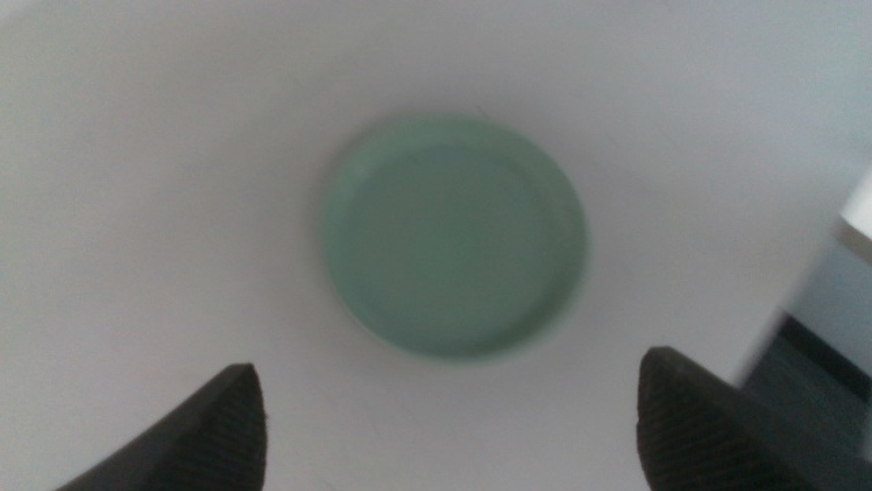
- In 3D, how far are the fingertips from the pale mint-green shallow bowl near <455, 237>? In centimetres, please. Reply in plain English.
- The pale mint-green shallow bowl near <455, 237> lies roughly 34.4 centimeters from the fingertips.
